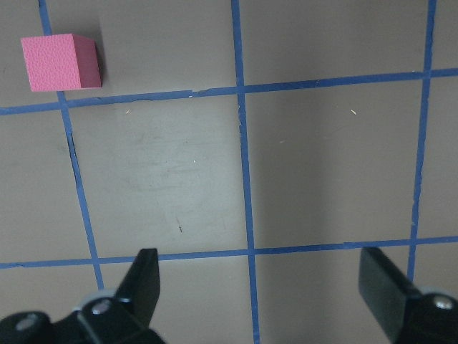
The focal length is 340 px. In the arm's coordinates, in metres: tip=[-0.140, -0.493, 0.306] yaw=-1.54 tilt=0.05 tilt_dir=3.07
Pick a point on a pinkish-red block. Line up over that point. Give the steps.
Pinkish-red block: at (61, 61)
Spot straight below the gripper: (249, 142)
Error right in the picture ~ -0.208 m
Error up in the picture ~ 0.104 m
Picture right, in the arm's axes = (cos(yaw), sin(yaw)) = (cos(-1.54), sin(-1.54)) = (0.031, -1.000)
Picture up, in the arm's axes = (-sin(yaw), cos(yaw)) = (1.000, 0.031)
Move = error right * picture right + error up * picture up = -0.208 * (0.031, -1.000) + 0.104 * (1.000, 0.031) = (0.098, 0.211) m
Target = tip + move = (-0.140, -0.493) + (0.098, 0.211) = (-0.042, -0.282) m
Distance to move = sqrt(0.098**2 + 0.211**2) = 0.233 m
Lined up to begin with (within 0.02 m)? 0.233 >= 0.02, so no
